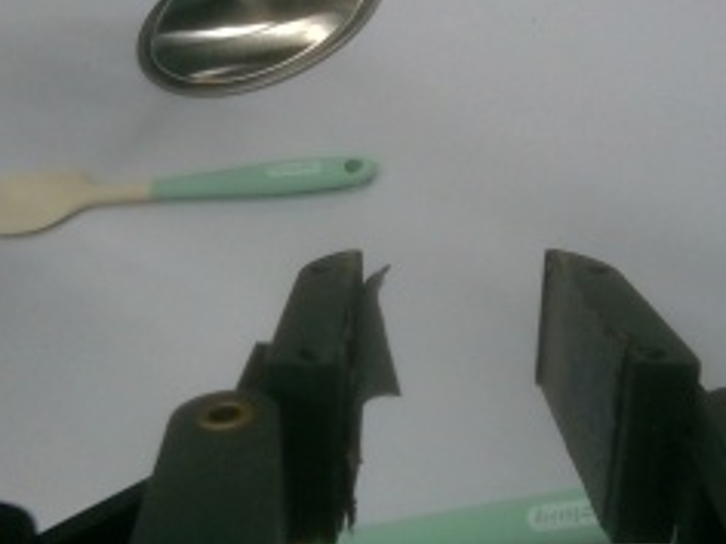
Query: Between the surface at x=241, y=23 and the surface at x=32, y=10, which is further from where the shot was taken?
Result: the surface at x=32, y=10
Query: Estimate the depth separation of the surface at x=32, y=351 relative to the surface at x=318, y=339.
Result: 200 millimetres
Query: How far off is the surface at x=555, y=219 from whoever took this picture?
Result: 250 millimetres
Query: Tell me the distance from the camera to the surface at x=19, y=75.
Result: 405 millimetres
Query: Guess how far the surface at x=386, y=268 is from the lens.
Result: 258 millimetres
Query: What distance is there between the surface at x=555, y=219 and the surface at x=32, y=10?
Result: 385 millimetres
Query: Could you work out the distance between the surface at x=241, y=23 and the surface at x=32, y=351?
Result: 200 millimetres
Query: Estimate the true distance between the surface at x=386, y=268 and the surface at x=19, y=75.
Result: 286 millimetres
